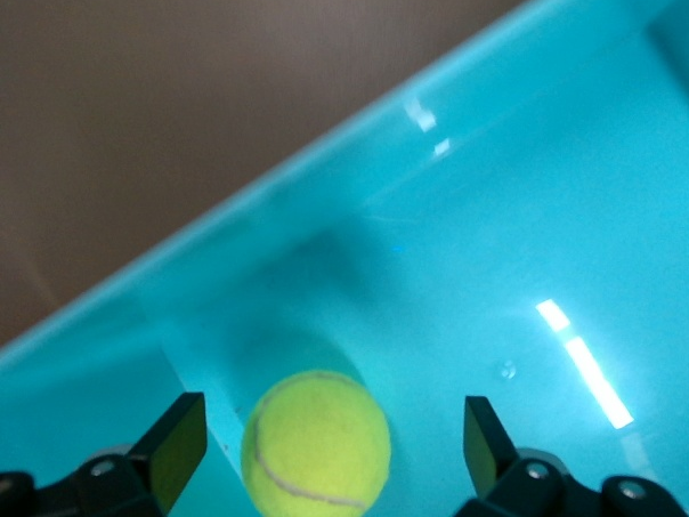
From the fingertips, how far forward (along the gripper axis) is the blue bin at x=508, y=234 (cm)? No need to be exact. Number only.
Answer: 5
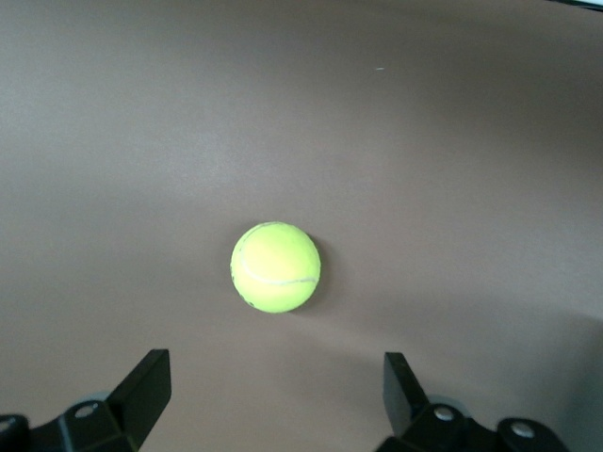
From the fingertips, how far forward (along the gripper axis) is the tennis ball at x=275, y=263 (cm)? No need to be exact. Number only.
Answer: 9
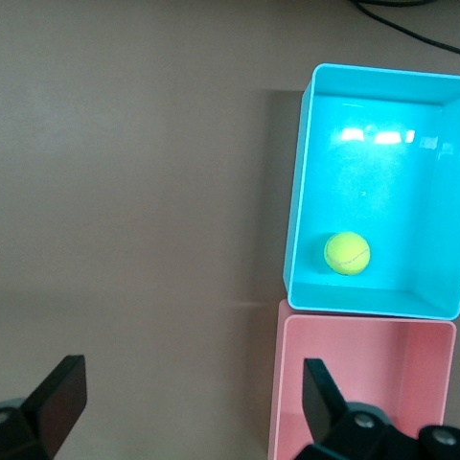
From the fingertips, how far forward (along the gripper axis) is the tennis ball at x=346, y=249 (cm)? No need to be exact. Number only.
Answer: 38
